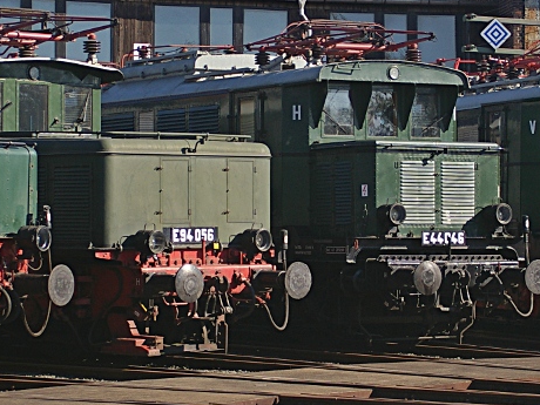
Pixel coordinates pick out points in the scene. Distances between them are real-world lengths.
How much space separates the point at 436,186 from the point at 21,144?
5.47 metres

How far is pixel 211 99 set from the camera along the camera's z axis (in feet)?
63.6

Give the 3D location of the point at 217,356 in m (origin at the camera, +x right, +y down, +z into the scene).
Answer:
(-0.61, 1.81, 16.62)

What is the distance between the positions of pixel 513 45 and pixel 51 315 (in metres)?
22.2

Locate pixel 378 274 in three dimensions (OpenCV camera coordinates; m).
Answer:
(1.32, 0.87, 17.31)

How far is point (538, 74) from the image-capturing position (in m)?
21.1

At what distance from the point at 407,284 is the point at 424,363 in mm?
1196

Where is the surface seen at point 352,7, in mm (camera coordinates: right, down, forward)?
(2054, -4841, 35128)

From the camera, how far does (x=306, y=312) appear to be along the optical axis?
18.6 m

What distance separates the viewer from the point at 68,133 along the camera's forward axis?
56.7ft

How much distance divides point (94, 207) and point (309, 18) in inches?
804

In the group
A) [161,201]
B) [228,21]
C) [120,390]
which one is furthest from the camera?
[228,21]

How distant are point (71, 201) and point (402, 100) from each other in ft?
16.2

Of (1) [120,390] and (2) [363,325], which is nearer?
(1) [120,390]

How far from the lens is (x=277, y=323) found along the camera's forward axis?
690 inches

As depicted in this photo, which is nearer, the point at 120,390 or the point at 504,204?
the point at 120,390

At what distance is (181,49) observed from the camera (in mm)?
22511

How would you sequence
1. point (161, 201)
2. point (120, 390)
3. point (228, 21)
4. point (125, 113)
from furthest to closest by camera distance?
point (228, 21) > point (125, 113) > point (161, 201) > point (120, 390)

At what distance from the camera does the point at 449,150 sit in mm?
17725

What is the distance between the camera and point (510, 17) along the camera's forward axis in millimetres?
35240

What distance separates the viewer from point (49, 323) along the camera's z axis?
55.0ft

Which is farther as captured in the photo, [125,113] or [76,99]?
[125,113]

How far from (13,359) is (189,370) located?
96.4 inches
